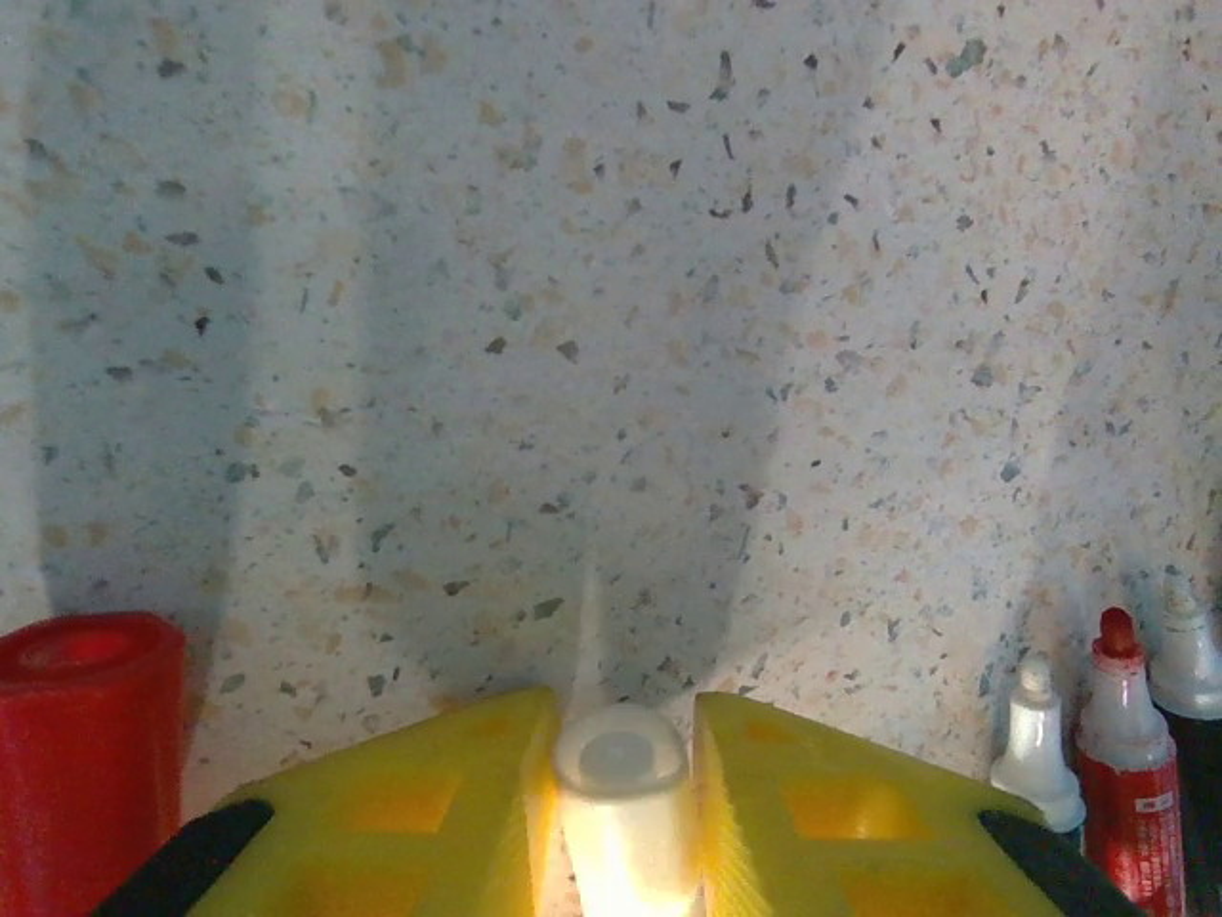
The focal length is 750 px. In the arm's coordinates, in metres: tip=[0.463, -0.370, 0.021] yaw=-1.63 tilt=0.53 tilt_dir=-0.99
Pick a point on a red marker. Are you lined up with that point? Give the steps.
Red marker: pixel (1127, 749)
Where the gripper would land: (621, 730)
Error right in the image ≈ 0.088 m
Error up in the image ≈ -0.020 m
Image right, in the arm's axes = (cos(yaw), sin(yaw)) = (cos(-1.63), sin(-1.63)) = (-0.059, -0.998)
Image up, in the arm's axes = (-sin(yaw), cos(yaw)) = (0.998, -0.059)
Move = error right × image right + error up × image up = 0.088 × (-0.059, -0.998) + (-0.020) × (0.998, -0.059) = (-0.025, -0.087) m
Goal = tip + move = (0.463, -0.370) + (-0.025, -0.087) = (0.438, -0.457) m
Length of the move = √((-0.025)² + (-0.087)²) = 0.091 m
Lined up (within 0.02 m)? 0.091 ≥ 0.02, so no
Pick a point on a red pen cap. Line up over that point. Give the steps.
Red pen cap: pixel (90, 682)
Where the gripper would land: (621, 730)
Error right in the image ≈ -0.052 m
Error up in the image ≈ 0.021 m
Image right, in the arm's axes = (cos(yaw), sin(yaw)) = (cos(-1.63), sin(-1.63)) = (-0.059, -0.998)
Image up, in the arm's axes = (-sin(yaw), cos(yaw)) = (0.998, -0.059)
Move = error right × image right + error up × image up = -0.052 × (-0.059, -0.998) + 0.021 × (0.998, -0.059) = (0.024, 0.051) m
Goal = tip + move = (0.463, -0.370) + (0.024, 0.051) = (0.487, -0.319) m
Length of the move = √(0.024² + 0.051²) = 0.056 m
Lined up to begin with (within 0.02 m)? 0.056 ≥ 0.02, so no
